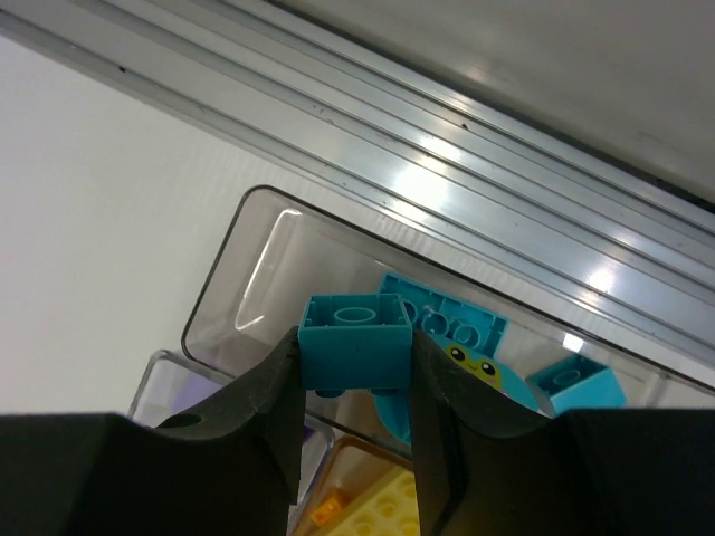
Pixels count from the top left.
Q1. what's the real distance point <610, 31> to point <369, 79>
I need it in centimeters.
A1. They're about 11.8 centimeters apart.

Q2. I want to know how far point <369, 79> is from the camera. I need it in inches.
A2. About 9.6 inches.

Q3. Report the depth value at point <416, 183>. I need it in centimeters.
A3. Roughly 24.0 centimeters from the viewpoint.

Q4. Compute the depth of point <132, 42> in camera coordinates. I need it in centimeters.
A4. It's about 24.2 centimeters away.

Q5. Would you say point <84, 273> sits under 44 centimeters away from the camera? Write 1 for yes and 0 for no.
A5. 1

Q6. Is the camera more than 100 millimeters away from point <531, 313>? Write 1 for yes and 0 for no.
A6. 1

